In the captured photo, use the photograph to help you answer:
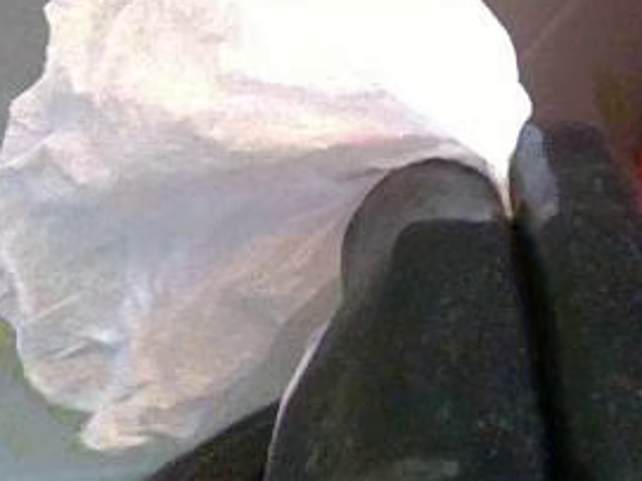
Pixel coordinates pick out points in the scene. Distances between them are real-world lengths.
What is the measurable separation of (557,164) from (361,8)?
2.4cm

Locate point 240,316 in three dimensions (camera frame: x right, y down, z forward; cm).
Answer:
(-0.9, 0.9, 11.7)

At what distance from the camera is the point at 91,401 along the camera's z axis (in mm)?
121

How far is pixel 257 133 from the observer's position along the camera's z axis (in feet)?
0.310

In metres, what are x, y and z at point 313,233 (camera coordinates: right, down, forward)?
(-0.001, -0.001, 0.106)

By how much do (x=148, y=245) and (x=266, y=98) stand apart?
0.026m

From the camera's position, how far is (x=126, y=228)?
0.108 metres

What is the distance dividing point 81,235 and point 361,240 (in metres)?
0.037

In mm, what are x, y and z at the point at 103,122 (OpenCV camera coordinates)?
(-22, -12, 100)

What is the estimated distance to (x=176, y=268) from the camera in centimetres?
11.2

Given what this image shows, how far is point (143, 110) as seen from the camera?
0.318 ft

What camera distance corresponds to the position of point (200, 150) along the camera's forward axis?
0.318ft

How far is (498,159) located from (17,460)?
388 mm

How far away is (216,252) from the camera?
110 mm

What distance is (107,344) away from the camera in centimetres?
11.9

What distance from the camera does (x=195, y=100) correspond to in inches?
3.73
